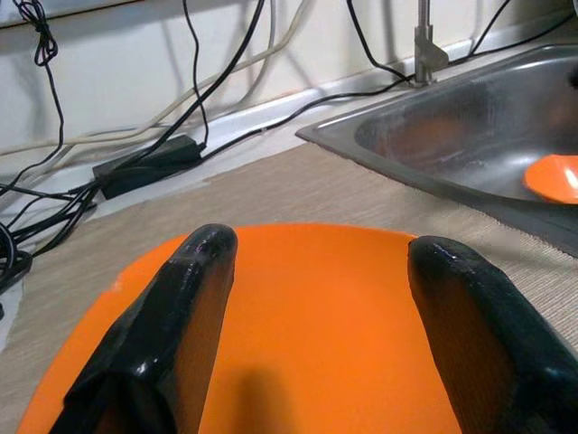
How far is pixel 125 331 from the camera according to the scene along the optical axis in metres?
0.06

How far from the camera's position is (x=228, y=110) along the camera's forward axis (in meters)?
0.55

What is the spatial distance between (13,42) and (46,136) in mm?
106

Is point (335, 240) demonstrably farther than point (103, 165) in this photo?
No

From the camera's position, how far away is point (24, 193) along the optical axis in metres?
0.44

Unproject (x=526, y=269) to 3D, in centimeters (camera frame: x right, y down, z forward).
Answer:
(13.5, 3.0, 21.0)

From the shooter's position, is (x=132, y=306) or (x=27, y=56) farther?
(x=27, y=56)

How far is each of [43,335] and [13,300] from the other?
0.07 m

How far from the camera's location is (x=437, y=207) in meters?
0.28

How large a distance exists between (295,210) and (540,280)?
7.43 inches

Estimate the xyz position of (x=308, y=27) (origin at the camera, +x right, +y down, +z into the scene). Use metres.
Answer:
(0.023, -0.289, 0.548)

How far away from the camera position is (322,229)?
0.27 m

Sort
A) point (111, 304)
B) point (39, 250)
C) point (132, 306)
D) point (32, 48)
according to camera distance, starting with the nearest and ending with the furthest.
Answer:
point (132, 306) → point (111, 304) → point (39, 250) → point (32, 48)

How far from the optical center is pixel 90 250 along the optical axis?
0.34 metres

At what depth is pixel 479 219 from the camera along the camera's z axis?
26.1cm

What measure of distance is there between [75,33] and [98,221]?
0.23m

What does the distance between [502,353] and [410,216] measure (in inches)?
8.99

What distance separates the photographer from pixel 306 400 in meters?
0.17

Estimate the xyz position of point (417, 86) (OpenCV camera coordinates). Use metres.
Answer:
(0.208, -0.220, 0.605)

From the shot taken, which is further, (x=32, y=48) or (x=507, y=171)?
(x=507, y=171)

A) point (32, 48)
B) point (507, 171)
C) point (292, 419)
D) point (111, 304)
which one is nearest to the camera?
point (292, 419)

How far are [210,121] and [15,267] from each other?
309 millimetres

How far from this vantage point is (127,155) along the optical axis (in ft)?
1.55
